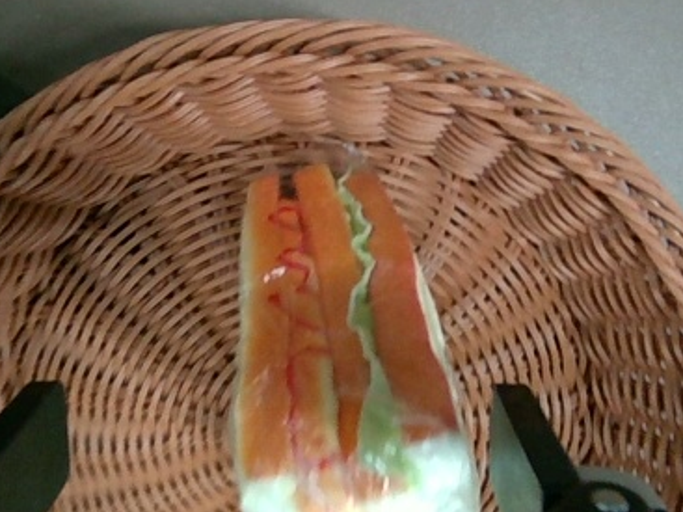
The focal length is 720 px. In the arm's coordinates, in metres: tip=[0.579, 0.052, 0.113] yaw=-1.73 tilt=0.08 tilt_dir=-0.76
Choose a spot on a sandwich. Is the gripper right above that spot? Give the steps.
Sandwich: at (337, 380)
Spot straight below the gripper: (284, 397)
Error right in the image: about 0.012 m
Error up in the image: about 0.006 m
Image right, in the arm's axes = (cos(yaw), sin(yaw)) = (cos(-1.73), sin(-1.73)) = (-0.159, -0.987)
Image up, in the arm's axes = (-sin(yaw), cos(yaw)) = (0.987, -0.159)
Move = error right * image right + error up * image up = 0.012 * (-0.159, -0.987) + 0.006 * (0.987, -0.159) = (0.004, -0.013) m
New position = tip + move = (0.579, 0.052) + (0.004, -0.013) = (0.583, 0.039) m
Length of the move = sqrt(0.004^2 + (-0.013)^2) = 0.014 m
Lined up (within 0.02 m)? 0.014 < 0.02, so yes
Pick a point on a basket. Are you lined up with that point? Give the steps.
Basket: at (575, 250)
Spot straight below the gripper: (284, 397)
Error right in the image: about 0.099 m
Error up in the image: about 0.014 m
Image right, in the arm's axes = (cos(yaw), sin(yaw)) = (cos(-1.73), sin(-1.73)) = (-0.159, -0.987)
Image up, in the arm's axes = (-sin(yaw), cos(yaw)) = (0.987, -0.159)
Move = error right * image right + error up * image up = 0.099 * (-0.159, -0.987) + 0.014 * (0.987, -0.159) = (-0.002, -0.100) m
New position = tip + move = (0.579, 0.052) + (-0.002, -0.100) = (0.577, -0.048) m
Length of the move = sqrt((-0.002)^2 + (-0.100)^2) = 0.100 m
Lined up (within 0.02 m)? 0.100 >= 0.02, so no
